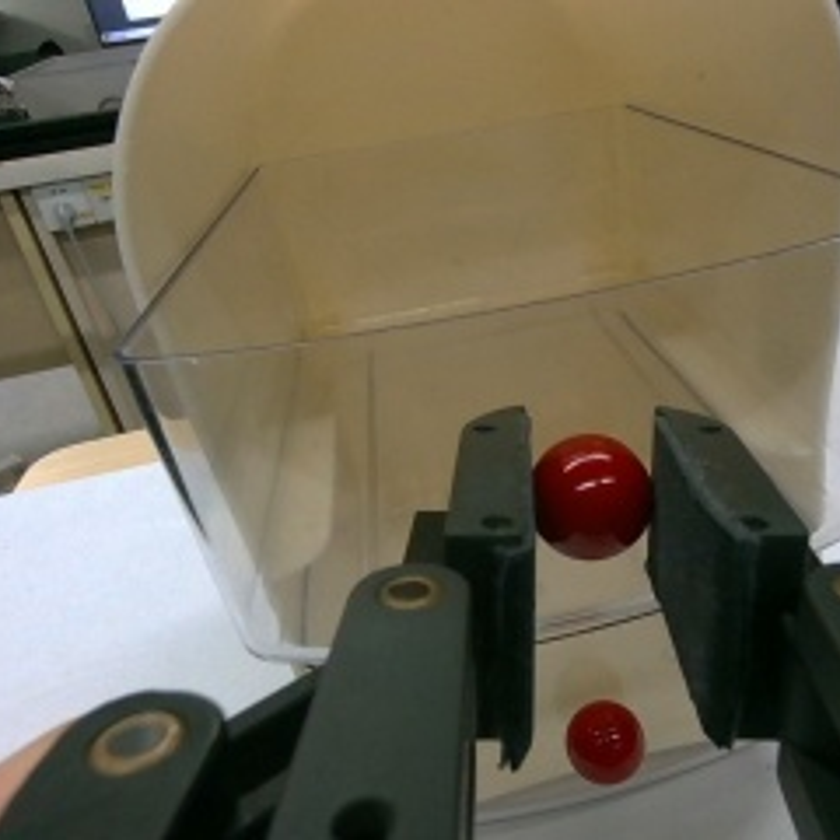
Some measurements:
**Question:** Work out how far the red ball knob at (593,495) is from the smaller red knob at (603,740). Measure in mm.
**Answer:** approx 88 millimetres

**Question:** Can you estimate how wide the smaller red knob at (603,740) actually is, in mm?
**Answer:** 16 millimetres or so.

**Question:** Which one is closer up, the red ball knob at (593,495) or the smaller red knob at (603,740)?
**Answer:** The red ball knob is nearer the lens.

